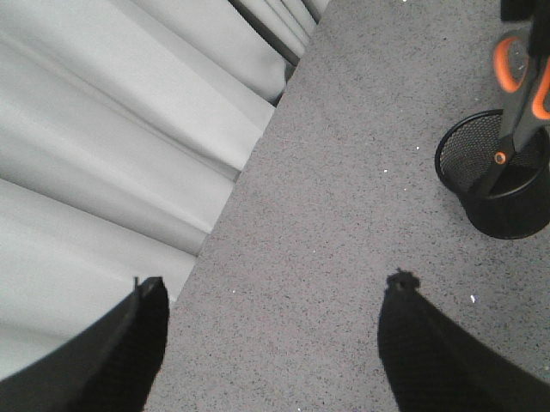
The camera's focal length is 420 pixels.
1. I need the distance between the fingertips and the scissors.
31.0 cm
